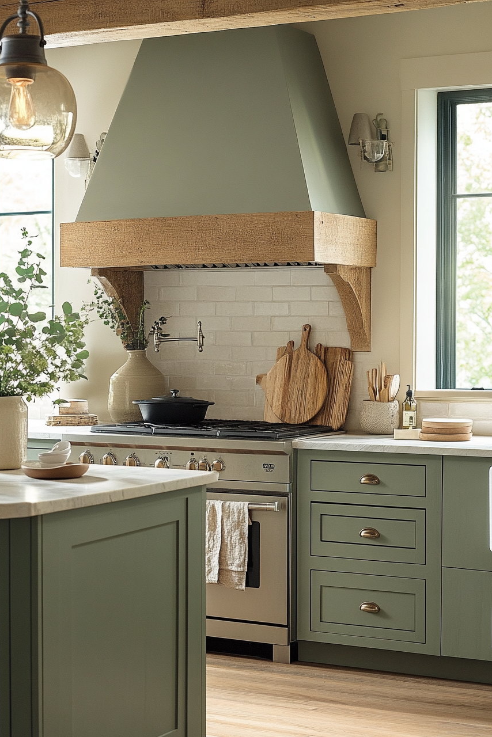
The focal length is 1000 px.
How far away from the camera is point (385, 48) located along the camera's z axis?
5.10 m

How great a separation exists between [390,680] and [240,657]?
2.41ft

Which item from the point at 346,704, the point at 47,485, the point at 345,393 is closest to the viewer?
the point at 47,485

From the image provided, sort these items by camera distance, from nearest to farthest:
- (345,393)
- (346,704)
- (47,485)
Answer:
1. (47,485)
2. (346,704)
3. (345,393)

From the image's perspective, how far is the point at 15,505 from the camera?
8.25 ft

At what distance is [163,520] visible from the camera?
305cm

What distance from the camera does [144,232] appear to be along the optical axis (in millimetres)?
4914

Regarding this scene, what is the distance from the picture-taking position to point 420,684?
436 cm

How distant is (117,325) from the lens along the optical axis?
564cm

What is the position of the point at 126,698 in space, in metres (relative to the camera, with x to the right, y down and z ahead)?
(-0.34, 0.95, 2.87)

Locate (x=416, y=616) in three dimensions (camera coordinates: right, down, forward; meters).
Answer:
(0.75, 1.09, 4.39)

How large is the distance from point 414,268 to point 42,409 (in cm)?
245

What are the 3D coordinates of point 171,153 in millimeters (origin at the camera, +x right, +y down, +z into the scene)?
(-371, -1077, 5002)

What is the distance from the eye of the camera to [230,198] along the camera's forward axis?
15.6 ft

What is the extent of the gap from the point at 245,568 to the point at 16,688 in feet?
6.89

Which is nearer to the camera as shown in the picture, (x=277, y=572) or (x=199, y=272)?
(x=277, y=572)

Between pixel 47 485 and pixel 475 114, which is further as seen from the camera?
pixel 475 114

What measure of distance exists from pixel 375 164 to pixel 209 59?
3.25ft

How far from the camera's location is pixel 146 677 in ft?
9.73

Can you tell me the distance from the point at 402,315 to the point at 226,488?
4.21 feet

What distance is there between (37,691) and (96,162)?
3406 millimetres

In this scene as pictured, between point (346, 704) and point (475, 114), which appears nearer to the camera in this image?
point (346, 704)

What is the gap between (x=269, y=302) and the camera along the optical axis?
17.6 feet
